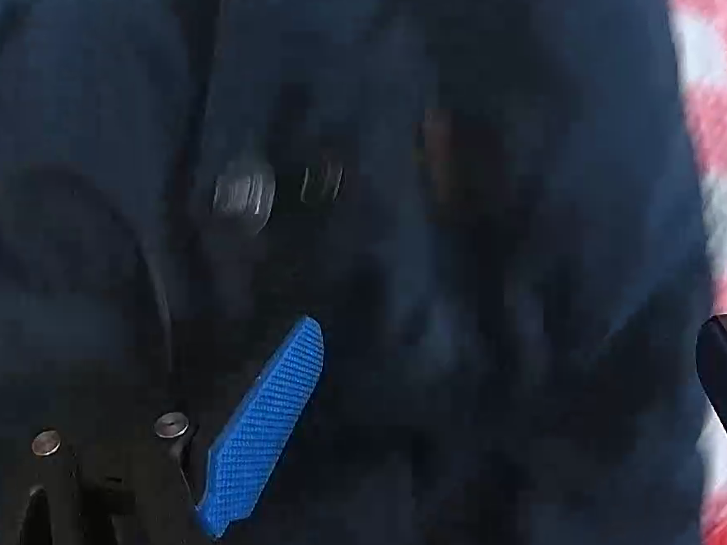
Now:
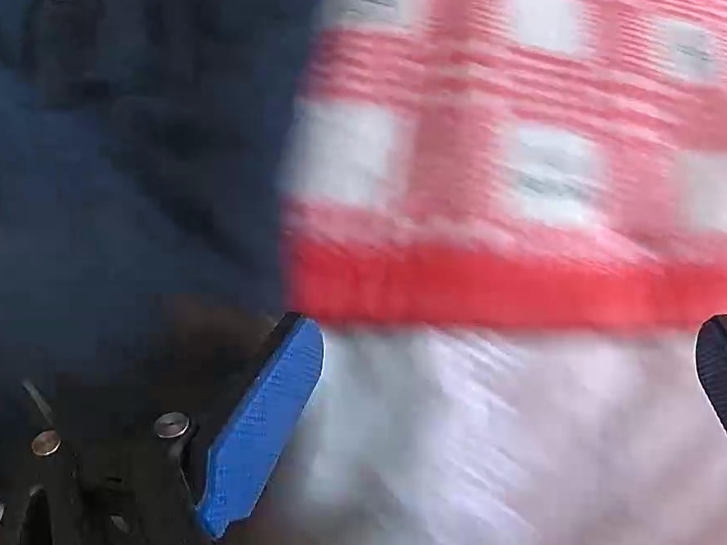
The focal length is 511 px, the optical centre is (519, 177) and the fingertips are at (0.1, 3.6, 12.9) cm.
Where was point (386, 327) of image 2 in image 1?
out of view
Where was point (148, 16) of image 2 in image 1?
[477, 311]
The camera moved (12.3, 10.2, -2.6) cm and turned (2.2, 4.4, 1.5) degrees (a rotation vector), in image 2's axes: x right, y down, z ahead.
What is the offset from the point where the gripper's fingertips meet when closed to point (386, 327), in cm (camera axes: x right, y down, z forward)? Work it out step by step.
Same point in image 1: out of view, so can't triangulate
Depth by eye: about 15.6 cm
Right of the camera: about -4.3 cm
Down from the camera: about 4.8 cm
Offset = (right, down, depth) - fingertips = (-4.3, 4.8, 15.6) - (0.1, 3.6, 12.9) = (-4.4, 1.2, 2.7) cm
Would the fingertips close on that exact spot? no
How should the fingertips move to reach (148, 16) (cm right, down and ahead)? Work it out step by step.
Same point in image 1: (477, 311)
Lens distortion: too large to triangulate
Depth by eye: about 15.0 cm
Right of the camera: about -14.2 cm
Down from the camera: about -6.1 cm
Offset = (right, down, depth) - fingertips = (-14.2, -6.1, 15.0) - (0.1, 3.6, 12.9) = (-14.3, -9.7, 2.1) cm
Would the fingertips close on that exact spot? no
